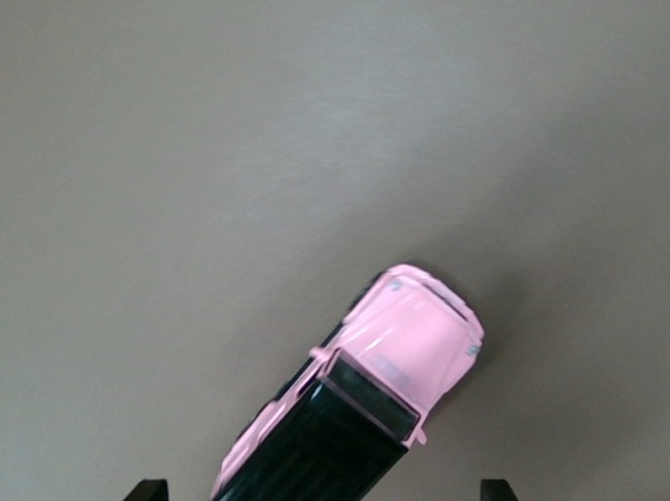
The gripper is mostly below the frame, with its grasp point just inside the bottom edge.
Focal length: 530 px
**gripper pushed 4.2 cm where it points... still short of the toy car near x=352, y=412?
(a) Yes
(b) No**
b

**I'm trying to aim at the toy car near x=352, y=412 — tell me the sideways and up/down shift. Round it.**
1 cm right, 2 cm up.

